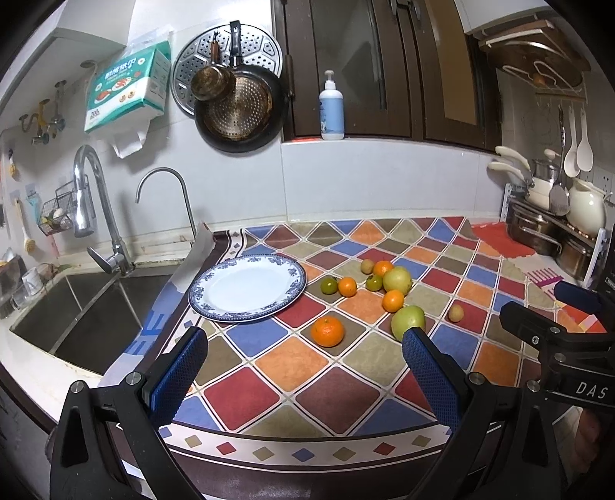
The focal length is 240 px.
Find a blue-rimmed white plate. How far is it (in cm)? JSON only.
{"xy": [244, 289], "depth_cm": 42.4}
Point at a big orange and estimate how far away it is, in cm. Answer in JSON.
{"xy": [327, 329], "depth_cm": 28.5}
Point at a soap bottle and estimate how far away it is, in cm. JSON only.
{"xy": [331, 99], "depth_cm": 47.3}
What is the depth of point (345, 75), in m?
0.499
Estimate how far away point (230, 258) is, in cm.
54.2
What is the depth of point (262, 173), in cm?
55.7
